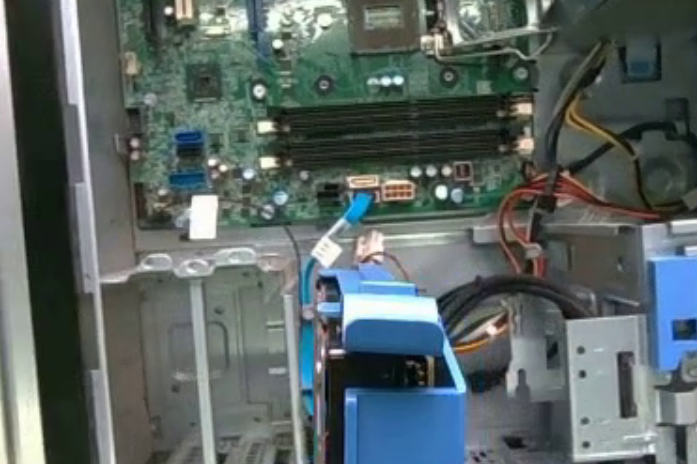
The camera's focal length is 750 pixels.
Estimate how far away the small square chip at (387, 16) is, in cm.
44.6
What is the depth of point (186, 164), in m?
0.443
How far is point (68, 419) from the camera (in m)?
0.296
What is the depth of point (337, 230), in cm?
39.7
